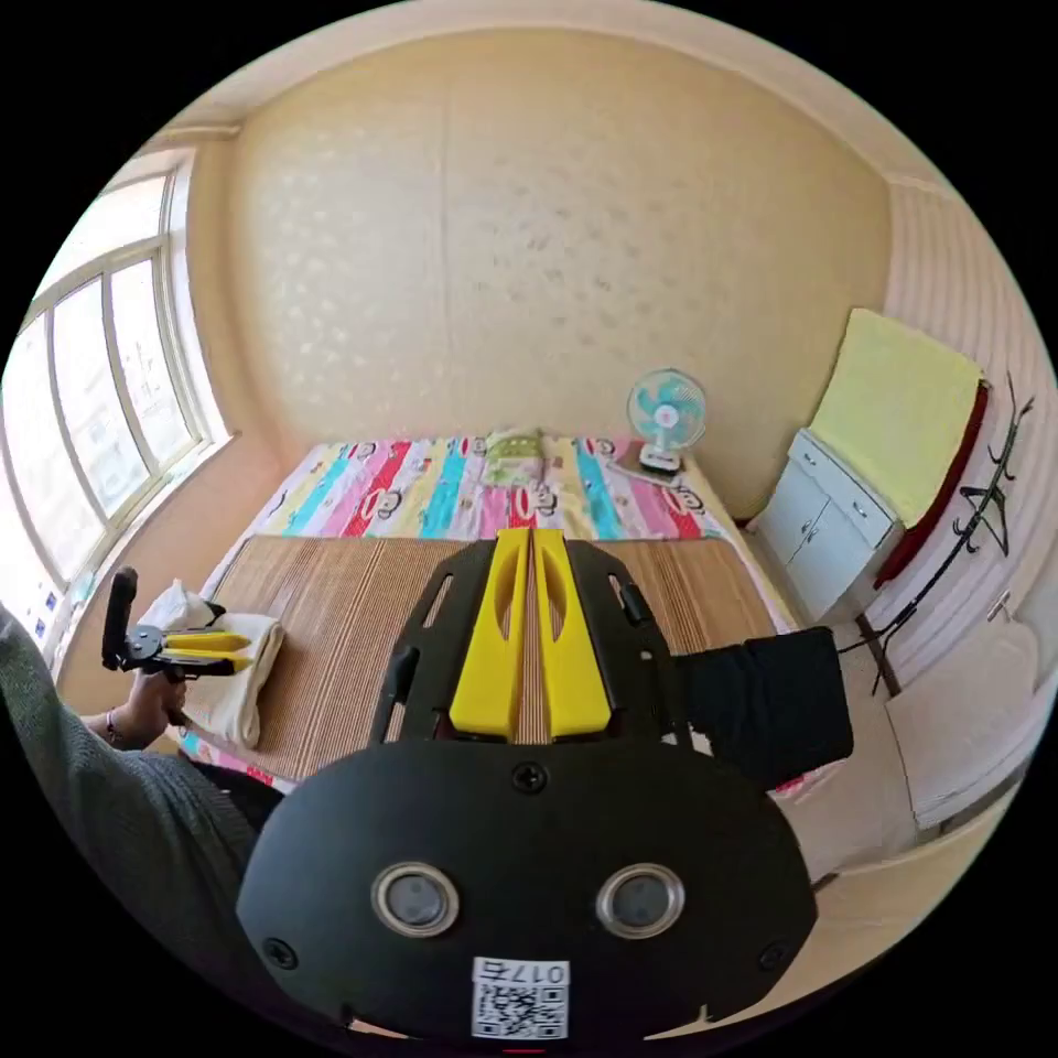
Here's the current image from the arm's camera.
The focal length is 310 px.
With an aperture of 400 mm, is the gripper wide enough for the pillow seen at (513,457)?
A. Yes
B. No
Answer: A
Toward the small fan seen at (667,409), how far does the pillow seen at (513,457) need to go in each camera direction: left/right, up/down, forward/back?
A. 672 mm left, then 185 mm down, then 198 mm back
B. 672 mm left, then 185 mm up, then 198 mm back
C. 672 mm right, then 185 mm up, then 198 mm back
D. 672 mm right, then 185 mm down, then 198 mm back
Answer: C
